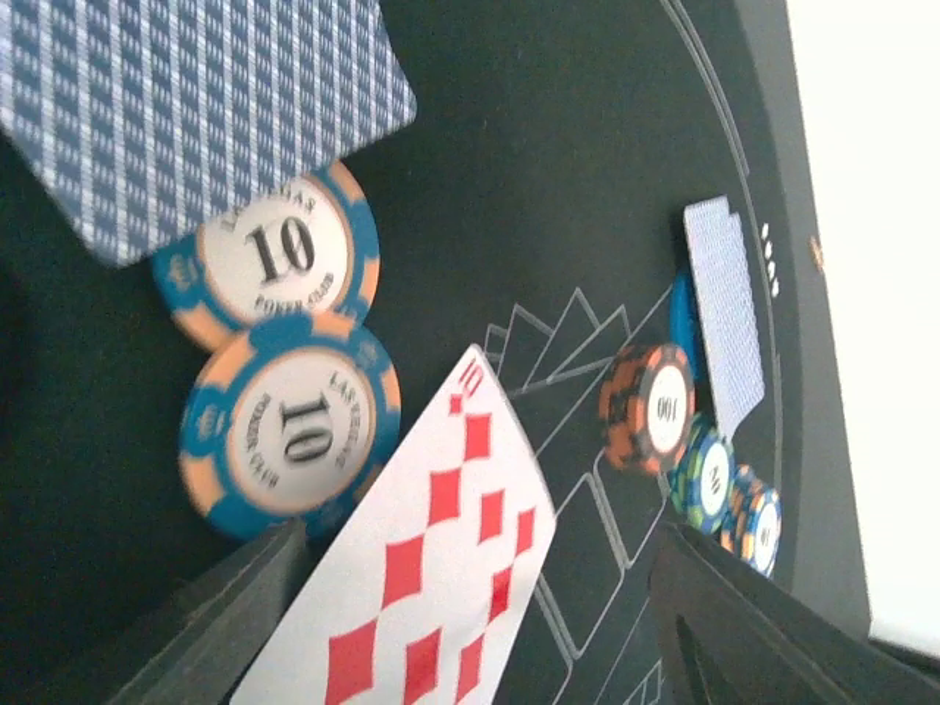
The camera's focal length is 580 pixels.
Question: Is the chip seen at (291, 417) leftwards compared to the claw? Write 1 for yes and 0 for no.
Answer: 1

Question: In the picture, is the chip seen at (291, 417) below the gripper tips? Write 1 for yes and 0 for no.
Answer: 0.

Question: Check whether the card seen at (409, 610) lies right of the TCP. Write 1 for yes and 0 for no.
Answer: 0

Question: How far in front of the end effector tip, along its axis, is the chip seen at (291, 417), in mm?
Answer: The chip seen at (291, 417) is 7 mm ahead.

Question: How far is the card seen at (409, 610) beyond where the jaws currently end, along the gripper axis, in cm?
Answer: 0.9 cm ahead.

